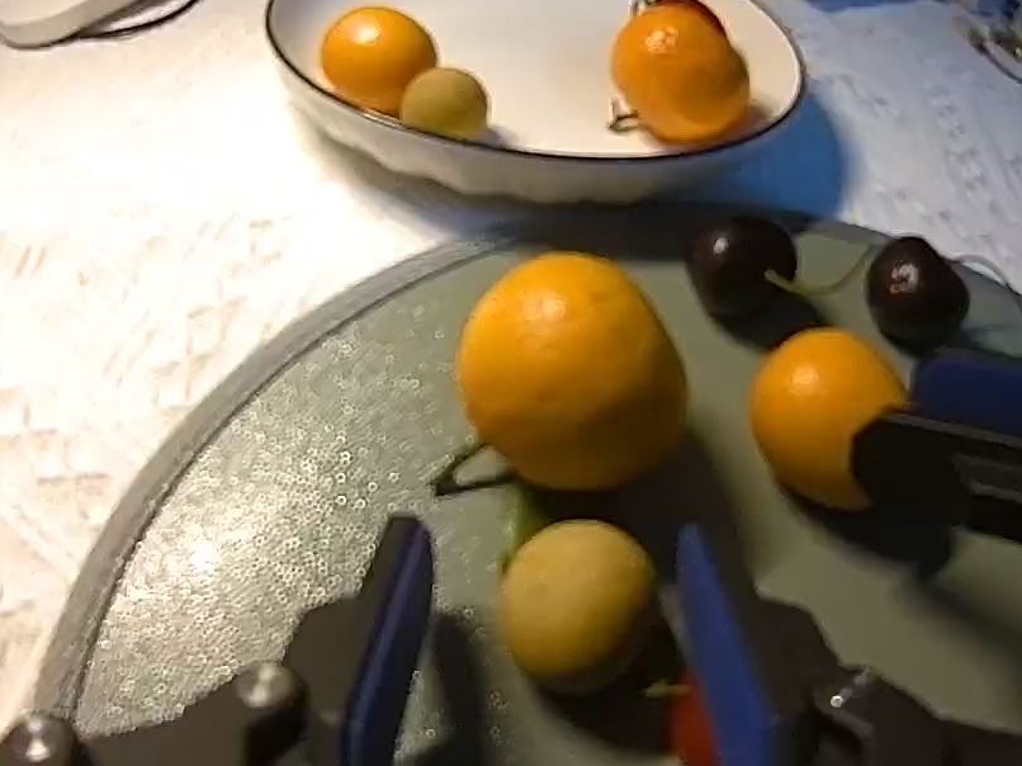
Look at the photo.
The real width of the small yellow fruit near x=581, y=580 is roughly 24 millimeters.
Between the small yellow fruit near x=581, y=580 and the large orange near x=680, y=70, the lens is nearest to the small yellow fruit.
